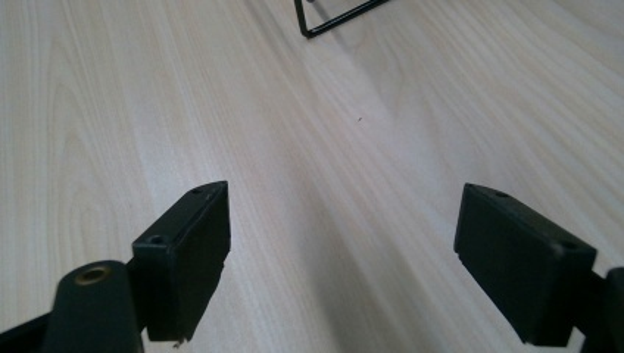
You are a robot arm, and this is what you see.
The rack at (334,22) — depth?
around 0.191 meters

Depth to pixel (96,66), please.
around 0.207 meters

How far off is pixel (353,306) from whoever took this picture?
around 0.138 meters

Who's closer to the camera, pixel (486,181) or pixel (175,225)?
pixel (175,225)

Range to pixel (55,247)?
around 0.165 meters

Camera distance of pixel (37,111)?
around 0.200 meters

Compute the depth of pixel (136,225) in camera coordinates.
around 0.164 meters

